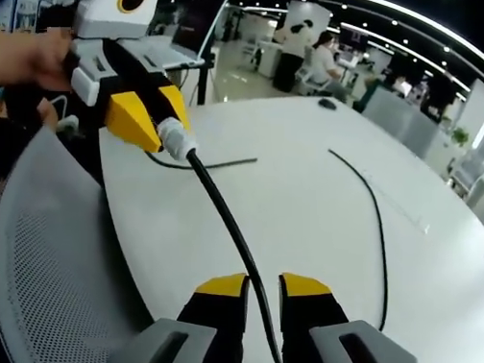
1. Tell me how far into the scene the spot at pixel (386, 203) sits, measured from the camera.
43.1 cm.
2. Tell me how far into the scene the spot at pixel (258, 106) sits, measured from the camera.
70.4 cm.
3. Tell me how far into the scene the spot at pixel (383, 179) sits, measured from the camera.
51.5 cm.
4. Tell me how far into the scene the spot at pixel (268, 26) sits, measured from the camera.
424.4 cm.
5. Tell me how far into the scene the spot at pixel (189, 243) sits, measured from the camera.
28.5 cm.
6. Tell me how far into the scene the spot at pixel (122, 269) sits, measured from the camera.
24.0 cm.
